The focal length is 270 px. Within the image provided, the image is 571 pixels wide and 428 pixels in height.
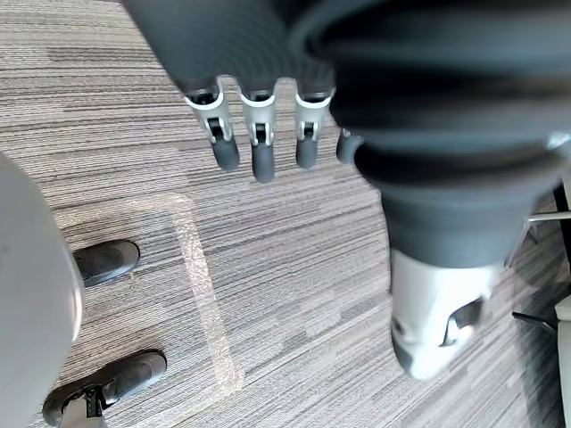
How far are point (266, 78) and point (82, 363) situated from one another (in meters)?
0.601

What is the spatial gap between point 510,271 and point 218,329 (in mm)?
1243

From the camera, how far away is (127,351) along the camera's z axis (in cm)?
49.2

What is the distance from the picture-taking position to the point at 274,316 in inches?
25.04

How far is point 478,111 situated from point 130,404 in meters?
0.655

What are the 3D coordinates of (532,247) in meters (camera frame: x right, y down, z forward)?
(1.126, 0.131, 1.289)

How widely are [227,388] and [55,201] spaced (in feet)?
1.592

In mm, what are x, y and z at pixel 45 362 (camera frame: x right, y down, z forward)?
(-136, 78, 144)

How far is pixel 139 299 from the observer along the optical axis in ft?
1.676

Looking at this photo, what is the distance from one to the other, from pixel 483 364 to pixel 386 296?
552 millimetres

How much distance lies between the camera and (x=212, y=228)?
0.588 meters

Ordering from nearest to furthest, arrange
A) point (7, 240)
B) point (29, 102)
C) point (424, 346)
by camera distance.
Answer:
point (424, 346) < point (7, 240) < point (29, 102)

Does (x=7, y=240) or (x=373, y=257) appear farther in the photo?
(x=373, y=257)

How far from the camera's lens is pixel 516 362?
1.110 meters

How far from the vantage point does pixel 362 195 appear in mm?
811

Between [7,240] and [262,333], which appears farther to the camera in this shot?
[262,333]

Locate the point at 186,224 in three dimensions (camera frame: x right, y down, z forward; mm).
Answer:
(-229, 9, 564)

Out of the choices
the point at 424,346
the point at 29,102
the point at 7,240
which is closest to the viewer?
the point at 424,346

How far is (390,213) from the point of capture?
2.50 inches

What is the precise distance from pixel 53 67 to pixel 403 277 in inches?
26.99

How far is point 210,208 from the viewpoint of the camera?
0.591 meters

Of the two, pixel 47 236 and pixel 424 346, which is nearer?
pixel 424 346

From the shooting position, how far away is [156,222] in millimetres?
537
